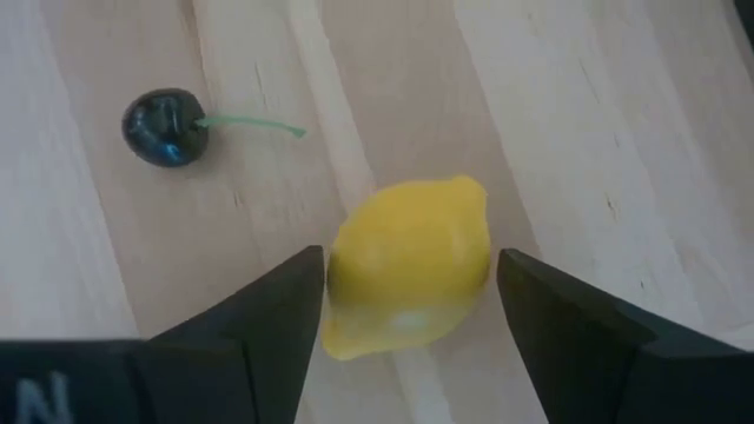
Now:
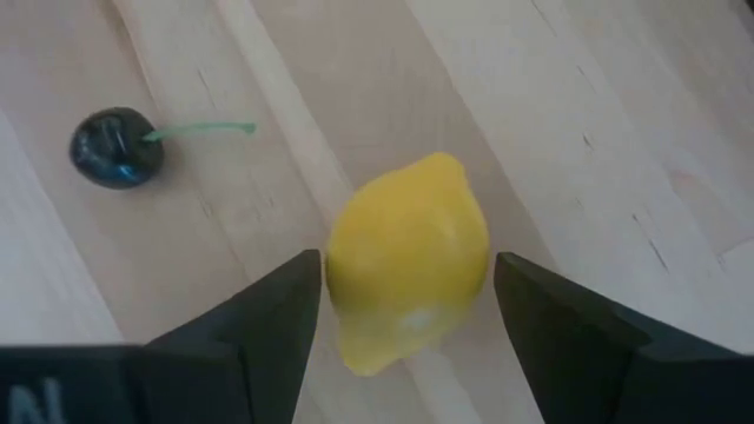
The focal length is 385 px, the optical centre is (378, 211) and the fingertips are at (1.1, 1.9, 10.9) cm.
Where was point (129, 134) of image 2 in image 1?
[183, 117]
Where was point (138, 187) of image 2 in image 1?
[178, 168]
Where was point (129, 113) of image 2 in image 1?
[186, 96]
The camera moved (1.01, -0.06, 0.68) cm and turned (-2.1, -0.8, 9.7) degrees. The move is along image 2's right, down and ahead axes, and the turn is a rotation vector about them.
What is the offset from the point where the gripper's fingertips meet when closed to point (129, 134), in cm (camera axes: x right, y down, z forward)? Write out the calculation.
Match in image 1: (183, 117)
Lens distortion: small
Without the rotation = (183, 117) rotated by (2.1, 0.8, -9.7) degrees = (174, 137)
Parallax in x = 174 − 129 = 45 px
Pixels from centre = 174 − 378 = -204 px
Depth = (focal length × move right − pixels from centre × move ahead) ÷ parallax = (385 × 1.01 − (-204) × 0.68) ÷ 45 = (388.85 − (-138.72)) ÷ 45 = 527.57 ÷ 45 = 11.7 cm
Right of the camera = (x − centre x) × depth ÷ focal length = (129 − 378) × 11.7 ÷ 385 = -7.6 cm
Down from the camera = (y − centre y) × depth ÷ focal length = (134 − 211) × 11.7 ÷ 385 = -2.3 cm
From the fingertips = (right, down, depth) − fingertips = (-7.6, -2.3, 11.7) − (1.1, 1.9, 10.9) = (-8.7, -4.2, 0.8) cm
Would closing now pinch that exact spot? no
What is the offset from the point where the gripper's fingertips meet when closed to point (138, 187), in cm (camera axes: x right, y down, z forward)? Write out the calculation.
Match in image 1: (178, 168)
Lens distortion: small
Without the rotation = (178, 168) rotated by (2.1, 0.8, -9.7) degrees = (179, 188)
Parallax in x = 179 − 138 = 41 px
Pixels from centre = 179 − 378 = -199 px
Depth = (focal length × move right − pixels from centre × move ahead) ÷ parallax = (385 × 1.01 − (-199) × 0.68) ÷ 41 = (388.85 − (-135.32)) ÷ 41 = 524.17 ÷ 41 = 12.8 cm
Right of the camera = (x − centre x) × depth ÷ focal length = (138 − 378) × 12.8 ÷ 385 = -8.0 cm
Down from the camera = (y − centre y) × depth ÷ focal length = (187 − 211) × 12.8 ÷ 385 = -0.8 cm
From the fingertips = (right, down, depth) − fingertips = (-8.0, -0.8, 12.8) − (1.1, 1.9, 10.9) = (-9.1, -2.7, 1.9) cm
Would closing now pinch that exact spot? no
